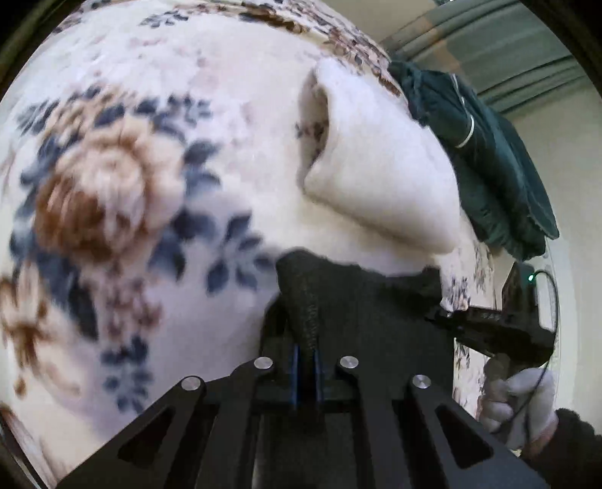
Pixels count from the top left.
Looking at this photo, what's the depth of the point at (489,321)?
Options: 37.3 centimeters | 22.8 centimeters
22.8 centimeters
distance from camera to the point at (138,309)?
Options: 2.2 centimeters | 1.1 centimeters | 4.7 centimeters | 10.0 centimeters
10.0 centimeters
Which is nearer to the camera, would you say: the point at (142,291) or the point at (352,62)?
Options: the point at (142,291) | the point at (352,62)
the point at (142,291)
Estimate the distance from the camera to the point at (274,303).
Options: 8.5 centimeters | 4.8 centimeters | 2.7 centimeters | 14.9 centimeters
14.9 centimeters
